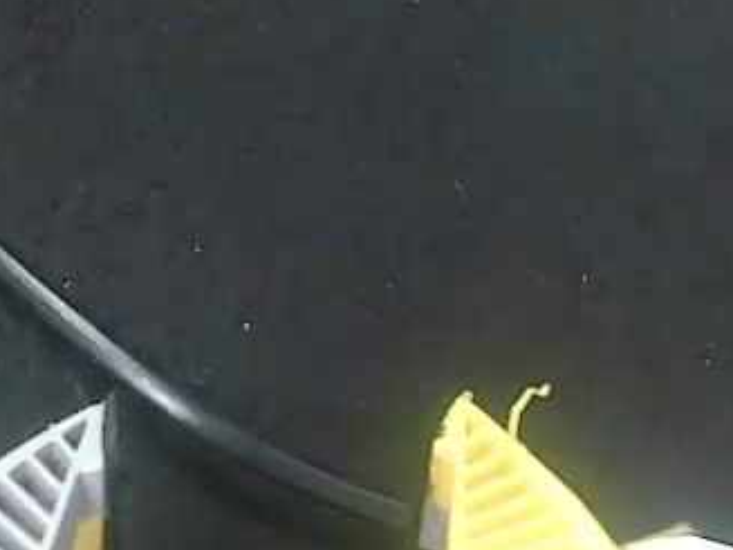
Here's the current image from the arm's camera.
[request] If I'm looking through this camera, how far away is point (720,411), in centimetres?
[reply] It's 24.1 centimetres away.
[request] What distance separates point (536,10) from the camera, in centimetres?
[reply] It's 27.8 centimetres away.
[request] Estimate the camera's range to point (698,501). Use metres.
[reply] I'd estimate 0.227 metres.
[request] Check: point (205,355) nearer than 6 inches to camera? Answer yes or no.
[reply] No
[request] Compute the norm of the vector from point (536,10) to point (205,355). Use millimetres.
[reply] I'd say 142 millimetres.
